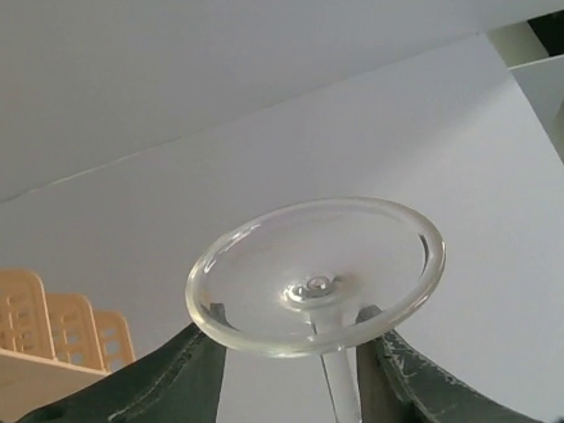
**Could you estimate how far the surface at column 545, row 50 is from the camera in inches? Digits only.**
93.8

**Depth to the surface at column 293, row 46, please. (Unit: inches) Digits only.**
29.1

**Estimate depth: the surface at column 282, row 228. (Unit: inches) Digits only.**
7.5

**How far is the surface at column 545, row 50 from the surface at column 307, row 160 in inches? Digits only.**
84.3

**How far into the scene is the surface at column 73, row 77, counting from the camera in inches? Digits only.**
26.2

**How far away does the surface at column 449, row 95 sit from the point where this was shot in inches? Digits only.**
31.5

